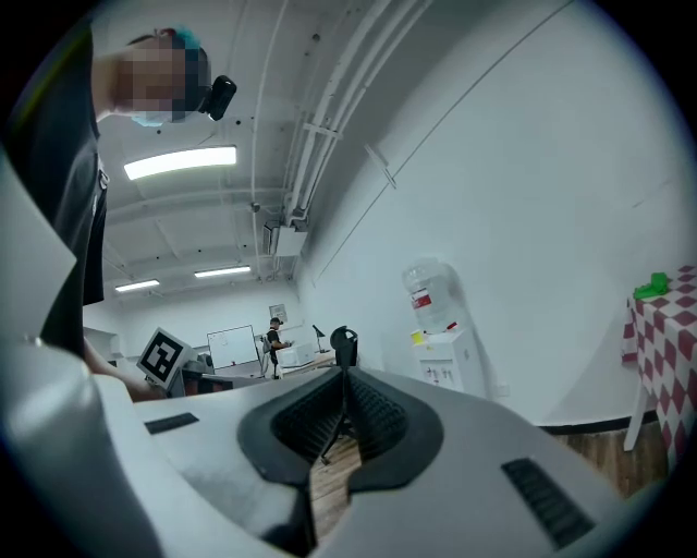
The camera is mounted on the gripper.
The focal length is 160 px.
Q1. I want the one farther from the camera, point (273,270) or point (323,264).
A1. point (273,270)

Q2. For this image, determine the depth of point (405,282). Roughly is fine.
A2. approximately 107 cm

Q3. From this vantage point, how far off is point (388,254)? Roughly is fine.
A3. approximately 148 cm

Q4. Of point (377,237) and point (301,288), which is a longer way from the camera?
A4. point (301,288)

